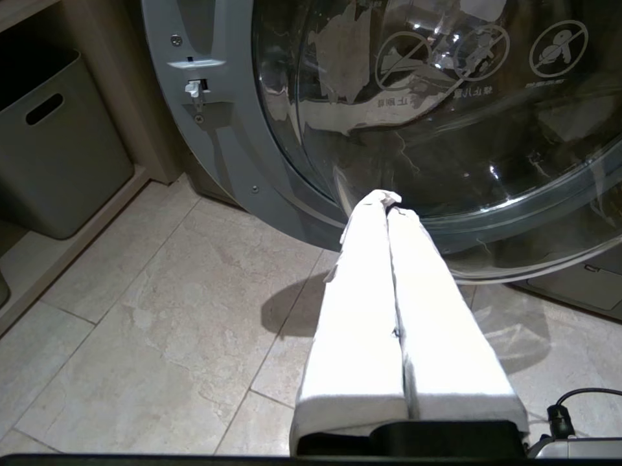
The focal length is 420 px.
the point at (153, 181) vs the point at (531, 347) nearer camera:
the point at (531, 347)
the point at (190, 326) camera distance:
873 mm
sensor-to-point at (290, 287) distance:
916 mm
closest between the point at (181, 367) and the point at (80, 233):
the point at (181, 367)
